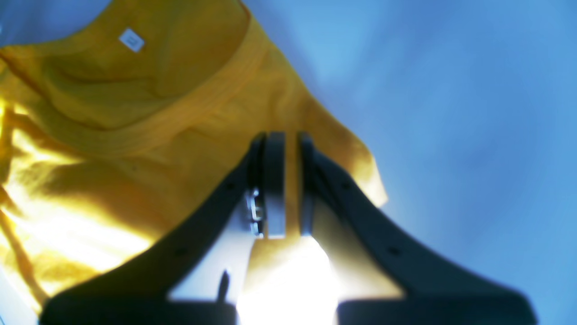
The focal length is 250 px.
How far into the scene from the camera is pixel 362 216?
6.8cm

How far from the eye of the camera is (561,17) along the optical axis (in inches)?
8.67

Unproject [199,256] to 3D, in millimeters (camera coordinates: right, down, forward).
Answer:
(-20, 21, 56)

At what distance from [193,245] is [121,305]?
0.021 m

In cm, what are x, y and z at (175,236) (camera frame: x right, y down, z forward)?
(-2.9, 1.9, 6.2)

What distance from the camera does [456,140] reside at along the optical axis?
21.9 cm

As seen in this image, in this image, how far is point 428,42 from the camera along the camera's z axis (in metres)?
0.223

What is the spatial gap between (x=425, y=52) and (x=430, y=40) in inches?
0.49

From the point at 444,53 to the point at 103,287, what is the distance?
0.913 ft

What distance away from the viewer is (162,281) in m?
0.049

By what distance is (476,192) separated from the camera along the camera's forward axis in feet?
0.713

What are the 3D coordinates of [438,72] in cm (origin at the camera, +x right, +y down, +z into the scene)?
(13.6, -8.1, 22.2)

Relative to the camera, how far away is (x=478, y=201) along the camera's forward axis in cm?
21.7

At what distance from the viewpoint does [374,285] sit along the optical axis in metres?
0.056

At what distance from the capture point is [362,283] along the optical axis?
0.062 metres

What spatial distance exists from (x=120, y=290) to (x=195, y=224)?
0.075 feet

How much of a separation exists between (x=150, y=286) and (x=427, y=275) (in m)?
0.055
